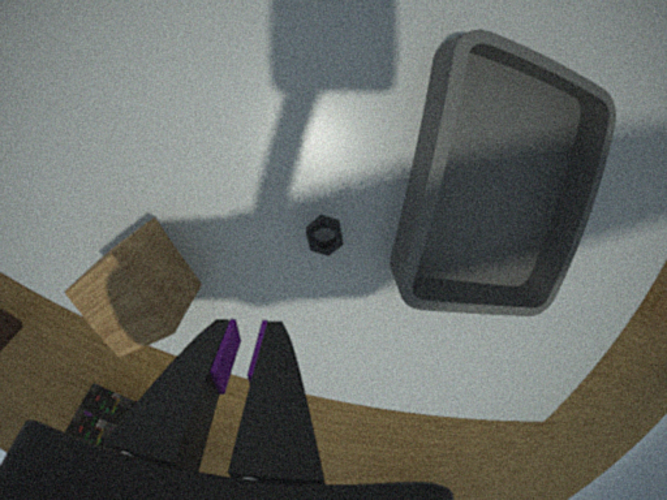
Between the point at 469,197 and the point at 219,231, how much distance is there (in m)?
0.150

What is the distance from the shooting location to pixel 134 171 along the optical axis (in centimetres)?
16.6

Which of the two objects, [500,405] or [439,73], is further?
[500,405]

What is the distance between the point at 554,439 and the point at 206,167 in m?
2.493

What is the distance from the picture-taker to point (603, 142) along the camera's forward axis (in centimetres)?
13.6

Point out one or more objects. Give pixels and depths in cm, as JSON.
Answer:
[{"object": "nut", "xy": [327, 245], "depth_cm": 18.5}, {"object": "tray", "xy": [499, 179], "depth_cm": 17.3}, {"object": "block", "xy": [136, 291], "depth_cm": 14.0}]

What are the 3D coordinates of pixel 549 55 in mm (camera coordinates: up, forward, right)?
(119, 141, 131)

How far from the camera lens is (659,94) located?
5.63 inches

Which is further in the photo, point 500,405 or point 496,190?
point 500,405

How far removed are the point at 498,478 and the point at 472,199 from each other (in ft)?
8.495

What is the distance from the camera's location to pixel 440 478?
1.620 metres

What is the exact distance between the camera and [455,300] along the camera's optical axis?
7.07 inches

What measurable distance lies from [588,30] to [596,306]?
0.232 m

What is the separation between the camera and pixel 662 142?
160 mm

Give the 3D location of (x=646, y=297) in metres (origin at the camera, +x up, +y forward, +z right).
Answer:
(-0.240, 1.075, 1.579)

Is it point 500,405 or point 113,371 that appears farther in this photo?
point 113,371

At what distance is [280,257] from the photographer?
0.194m

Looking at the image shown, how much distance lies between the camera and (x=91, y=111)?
0.147 m
